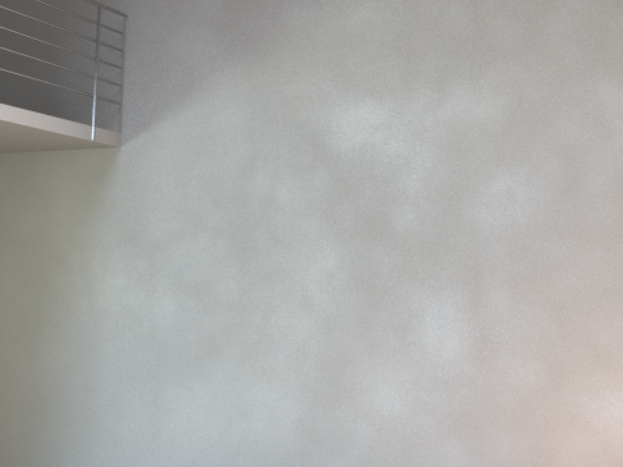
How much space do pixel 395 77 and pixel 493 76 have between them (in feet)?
2.36

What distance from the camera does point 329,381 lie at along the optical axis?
807 cm

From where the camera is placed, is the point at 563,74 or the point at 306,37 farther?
the point at 306,37

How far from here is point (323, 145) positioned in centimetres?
821

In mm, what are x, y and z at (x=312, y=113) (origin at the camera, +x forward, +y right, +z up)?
(8266, 10, 877)

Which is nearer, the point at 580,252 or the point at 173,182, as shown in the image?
the point at 580,252

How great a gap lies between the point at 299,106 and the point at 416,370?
2.09 m

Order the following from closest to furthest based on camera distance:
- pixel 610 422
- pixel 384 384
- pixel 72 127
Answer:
1. pixel 610 422
2. pixel 384 384
3. pixel 72 127

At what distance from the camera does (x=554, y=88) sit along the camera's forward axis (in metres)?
7.49

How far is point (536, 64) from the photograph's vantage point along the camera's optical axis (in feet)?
24.8

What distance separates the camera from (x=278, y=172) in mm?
8351

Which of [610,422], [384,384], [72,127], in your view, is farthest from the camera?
[72,127]

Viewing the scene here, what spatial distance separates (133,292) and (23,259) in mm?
1072

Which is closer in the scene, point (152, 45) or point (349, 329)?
point (349, 329)

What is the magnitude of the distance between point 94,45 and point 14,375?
105 inches

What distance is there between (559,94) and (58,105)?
13.4 feet

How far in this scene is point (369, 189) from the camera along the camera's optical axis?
316 inches

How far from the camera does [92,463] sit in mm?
8854

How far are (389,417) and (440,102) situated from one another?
2.19m

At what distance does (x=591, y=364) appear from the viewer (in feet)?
23.9

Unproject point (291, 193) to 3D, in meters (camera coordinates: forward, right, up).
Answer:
(8.30, -0.15, 0.29)

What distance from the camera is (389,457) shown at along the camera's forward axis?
25.7 feet

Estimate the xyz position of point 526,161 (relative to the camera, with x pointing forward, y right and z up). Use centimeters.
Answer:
(754, 145, 48)
